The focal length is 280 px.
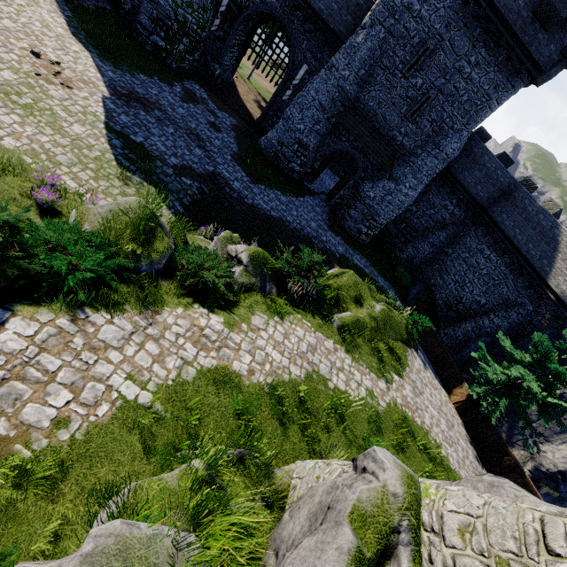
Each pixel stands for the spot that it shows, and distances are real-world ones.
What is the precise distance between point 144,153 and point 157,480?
13.1 meters

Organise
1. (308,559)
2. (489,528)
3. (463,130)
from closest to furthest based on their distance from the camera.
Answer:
1. (308,559)
2. (489,528)
3. (463,130)

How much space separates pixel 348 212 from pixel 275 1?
1558 centimetres

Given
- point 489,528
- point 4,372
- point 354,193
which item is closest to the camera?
point 489,528

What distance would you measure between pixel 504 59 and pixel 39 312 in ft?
81.5

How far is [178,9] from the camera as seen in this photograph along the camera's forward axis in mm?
18266

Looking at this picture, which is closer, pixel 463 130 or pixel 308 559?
pixel 308 559

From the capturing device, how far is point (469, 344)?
65.9 ft

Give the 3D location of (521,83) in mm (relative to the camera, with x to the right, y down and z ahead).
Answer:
(14369, -12068, 17125)

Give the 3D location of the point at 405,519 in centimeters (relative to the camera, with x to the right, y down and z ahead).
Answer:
(144, 278, 334)

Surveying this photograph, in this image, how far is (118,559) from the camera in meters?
2.94

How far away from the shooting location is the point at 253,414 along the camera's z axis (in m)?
6.52

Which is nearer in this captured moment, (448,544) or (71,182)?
(448,544)

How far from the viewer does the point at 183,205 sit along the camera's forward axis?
1279cm

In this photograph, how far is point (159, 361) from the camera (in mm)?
6039

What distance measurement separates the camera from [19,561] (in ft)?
10.7

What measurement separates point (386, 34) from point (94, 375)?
22841 mm

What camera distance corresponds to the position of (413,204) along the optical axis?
2473cm

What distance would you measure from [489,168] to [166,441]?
26268mm

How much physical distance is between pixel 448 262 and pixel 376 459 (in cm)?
2415

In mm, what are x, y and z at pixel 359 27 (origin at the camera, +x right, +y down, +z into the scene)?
(4672, -15763, 17484)

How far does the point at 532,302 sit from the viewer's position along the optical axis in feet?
62.7
